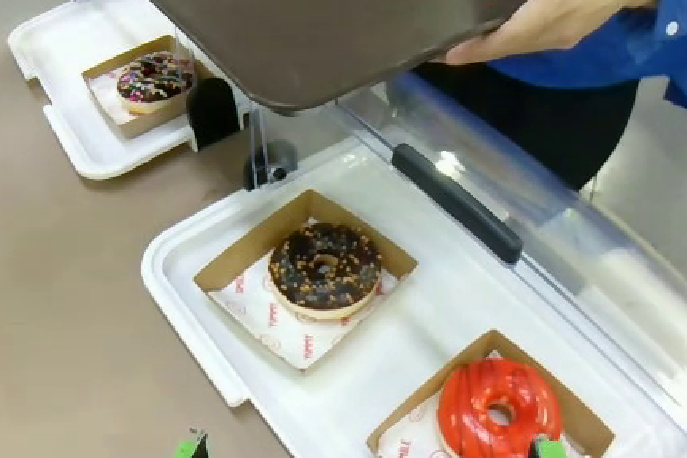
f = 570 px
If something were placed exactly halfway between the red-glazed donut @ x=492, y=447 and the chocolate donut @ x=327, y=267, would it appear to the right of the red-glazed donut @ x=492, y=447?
No

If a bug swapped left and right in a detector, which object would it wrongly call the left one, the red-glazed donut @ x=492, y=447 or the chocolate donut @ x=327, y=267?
The red-glazed donut

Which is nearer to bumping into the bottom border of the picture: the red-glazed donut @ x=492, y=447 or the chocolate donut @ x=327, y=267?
The red-glazed donut

